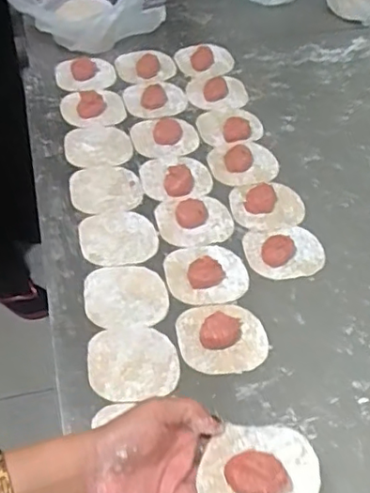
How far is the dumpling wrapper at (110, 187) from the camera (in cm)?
72.8
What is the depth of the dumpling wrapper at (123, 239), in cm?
67.7
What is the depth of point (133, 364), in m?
0.574
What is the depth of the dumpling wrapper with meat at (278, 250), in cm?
65.4
